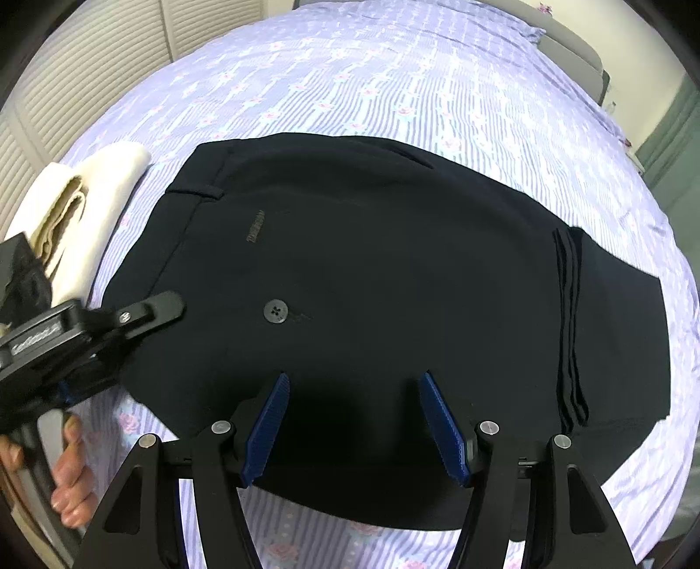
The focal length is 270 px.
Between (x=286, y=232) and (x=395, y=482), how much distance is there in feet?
0.566

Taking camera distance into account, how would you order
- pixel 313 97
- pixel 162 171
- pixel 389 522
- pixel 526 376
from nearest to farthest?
pixel 389 522
pixel 526 376
pixel 162 171
pixel 313 97

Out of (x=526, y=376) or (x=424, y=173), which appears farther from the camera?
(x=424, y=173)

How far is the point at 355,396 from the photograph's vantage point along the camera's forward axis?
0.143m

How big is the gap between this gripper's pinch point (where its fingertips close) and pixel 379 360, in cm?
2.6

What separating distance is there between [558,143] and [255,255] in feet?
1.778

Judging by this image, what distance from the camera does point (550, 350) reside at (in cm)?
15.9

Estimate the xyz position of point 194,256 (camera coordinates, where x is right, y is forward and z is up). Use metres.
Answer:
(-0.117, 0.173, 0.033)

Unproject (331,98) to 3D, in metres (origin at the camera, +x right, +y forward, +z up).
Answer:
(-0.029, 0.290, 0.272)

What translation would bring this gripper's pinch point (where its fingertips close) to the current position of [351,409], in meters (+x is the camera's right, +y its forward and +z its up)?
(-0.002, 0.011, -0.022)

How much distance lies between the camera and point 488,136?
0.944 feet

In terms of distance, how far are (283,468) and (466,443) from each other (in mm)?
105

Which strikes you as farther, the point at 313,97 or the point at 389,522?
the point at 313,97

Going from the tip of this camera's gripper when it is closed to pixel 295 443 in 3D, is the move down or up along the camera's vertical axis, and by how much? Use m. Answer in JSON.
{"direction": "down", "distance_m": 0.041}

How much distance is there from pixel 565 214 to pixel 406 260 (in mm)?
261

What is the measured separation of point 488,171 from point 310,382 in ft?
0.928

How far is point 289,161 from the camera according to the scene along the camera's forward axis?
199 millimetres

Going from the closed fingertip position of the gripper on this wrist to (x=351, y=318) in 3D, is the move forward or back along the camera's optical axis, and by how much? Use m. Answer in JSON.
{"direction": "forward", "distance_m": 0.030}

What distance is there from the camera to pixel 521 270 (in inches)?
7.14

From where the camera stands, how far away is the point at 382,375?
0.148 metres

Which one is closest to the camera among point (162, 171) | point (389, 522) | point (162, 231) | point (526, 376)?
point (389, 522)

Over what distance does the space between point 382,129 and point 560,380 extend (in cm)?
30.4

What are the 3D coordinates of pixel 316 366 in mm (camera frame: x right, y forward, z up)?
(-21, 148, -36)

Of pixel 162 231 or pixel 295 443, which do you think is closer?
pixel 295 443

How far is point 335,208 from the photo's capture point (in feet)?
0.627

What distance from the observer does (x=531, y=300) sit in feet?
0.566

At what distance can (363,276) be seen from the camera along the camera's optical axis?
169 millimetres
